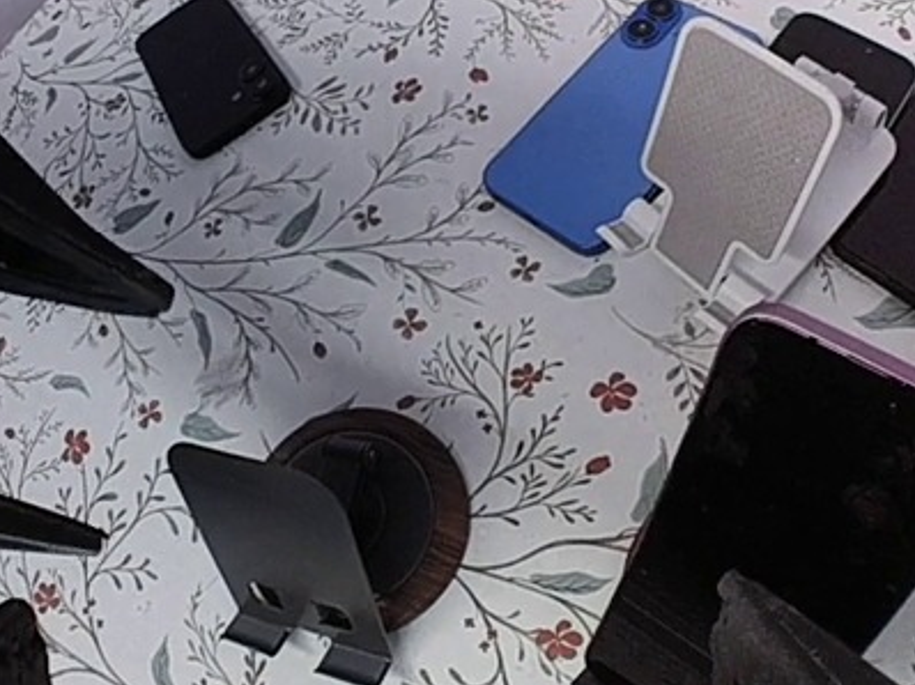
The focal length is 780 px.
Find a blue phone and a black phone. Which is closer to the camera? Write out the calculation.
Blue phone: pixel (569, 171), depth ≈ 33.9 cm
Black phone: pixel (217, 79), depth ≈ 45.8 cm
Compare the depths: 33.9 < 45.8
Closer: blue phone
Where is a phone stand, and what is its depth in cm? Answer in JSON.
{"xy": [334, 536], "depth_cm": 22.8}
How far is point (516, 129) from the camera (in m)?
0.37
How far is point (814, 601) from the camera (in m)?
0.16
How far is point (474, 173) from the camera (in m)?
0.36
